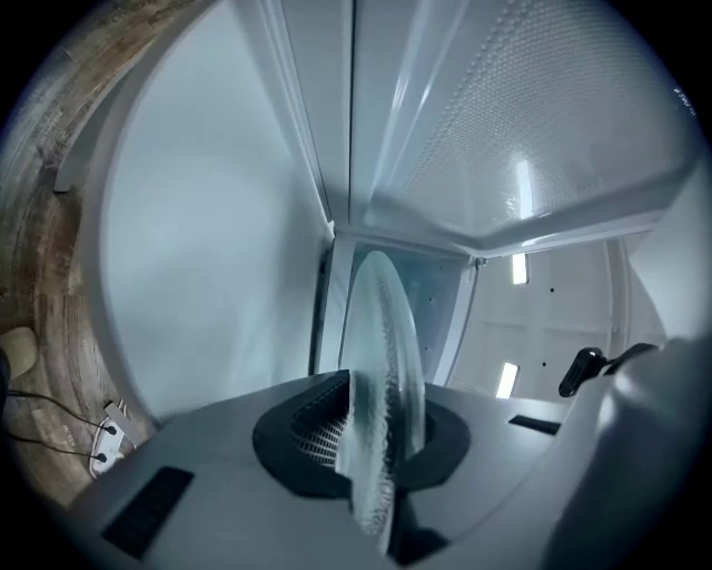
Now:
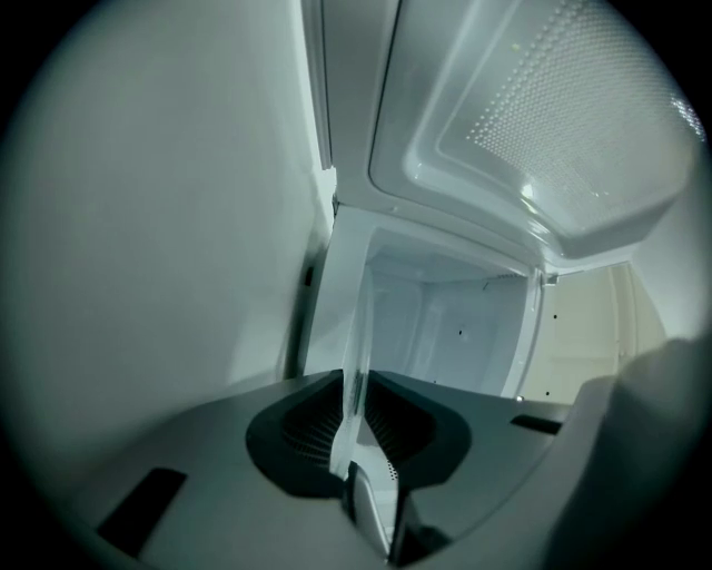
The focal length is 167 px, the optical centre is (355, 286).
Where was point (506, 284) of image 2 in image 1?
[452, 265]
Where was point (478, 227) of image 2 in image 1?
[412, 239]
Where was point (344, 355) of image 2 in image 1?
[344, 309]
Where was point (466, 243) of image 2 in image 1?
[410, 245]
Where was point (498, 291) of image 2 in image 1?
[448, 270]
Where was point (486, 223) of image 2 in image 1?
[414, 237]
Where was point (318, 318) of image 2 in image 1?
[330, 290]
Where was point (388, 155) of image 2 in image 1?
[356, 218]
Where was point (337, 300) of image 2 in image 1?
[339, 280]
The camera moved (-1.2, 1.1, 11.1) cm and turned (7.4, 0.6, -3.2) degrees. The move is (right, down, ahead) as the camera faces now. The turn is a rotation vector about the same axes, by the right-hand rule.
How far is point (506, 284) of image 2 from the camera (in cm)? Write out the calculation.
In image 1: (452, 265)
Lens distortion: too large to triangulate
Depth by eye ~ 15.8 cm
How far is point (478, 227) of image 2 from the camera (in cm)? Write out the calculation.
In image 1: (412, 239)
Lens distortion: too large to triangulate
Depth by eye ~ 9.5 cm
